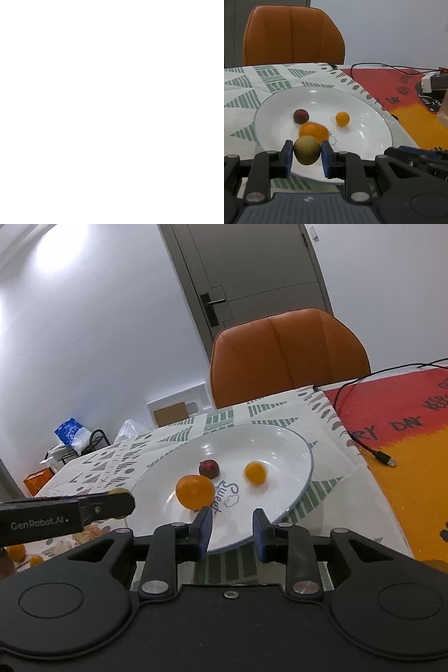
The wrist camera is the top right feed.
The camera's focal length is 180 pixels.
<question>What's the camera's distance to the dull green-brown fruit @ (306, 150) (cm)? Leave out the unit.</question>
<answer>13.3</answer>
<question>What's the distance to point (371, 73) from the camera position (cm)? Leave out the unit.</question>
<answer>60.1</answer>
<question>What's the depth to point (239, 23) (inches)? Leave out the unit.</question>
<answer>50.0</answer>
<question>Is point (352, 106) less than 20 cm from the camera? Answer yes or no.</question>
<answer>No</answer>
